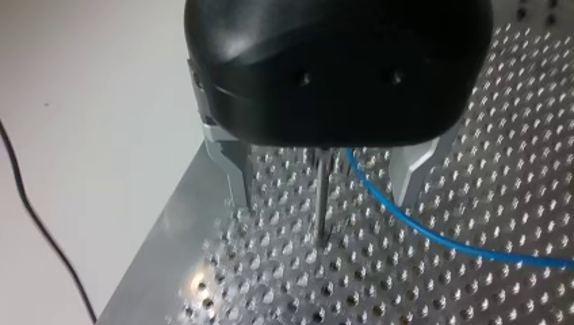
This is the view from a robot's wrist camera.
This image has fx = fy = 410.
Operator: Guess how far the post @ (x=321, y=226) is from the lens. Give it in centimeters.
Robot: 33.1
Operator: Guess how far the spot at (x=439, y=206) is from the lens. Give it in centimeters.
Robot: 34.5
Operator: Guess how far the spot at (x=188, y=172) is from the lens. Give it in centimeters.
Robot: 37.0
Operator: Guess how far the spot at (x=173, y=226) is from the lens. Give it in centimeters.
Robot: 34.5
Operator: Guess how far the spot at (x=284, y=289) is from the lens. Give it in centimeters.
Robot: 31.7
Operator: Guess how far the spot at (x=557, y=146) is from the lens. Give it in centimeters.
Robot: 37.1
